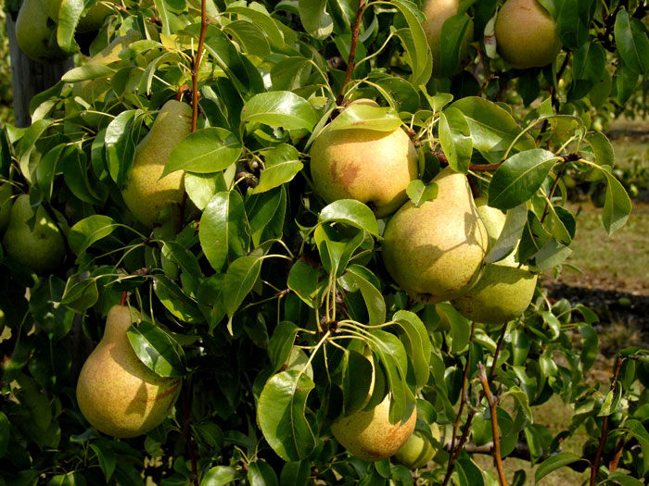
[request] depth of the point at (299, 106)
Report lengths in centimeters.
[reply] 76.1 centimeters from the camera.
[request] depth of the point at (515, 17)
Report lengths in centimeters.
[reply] 92.3 centimeters from the camera.
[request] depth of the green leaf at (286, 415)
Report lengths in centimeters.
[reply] 72.1 centimeters from the camera.
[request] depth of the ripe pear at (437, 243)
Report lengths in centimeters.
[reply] 74.8 centimeters from the camera.
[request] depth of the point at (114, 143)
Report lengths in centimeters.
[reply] 78.0 centimeters from the camera.
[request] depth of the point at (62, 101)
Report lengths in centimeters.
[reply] 91.7 centimeters from the camera.
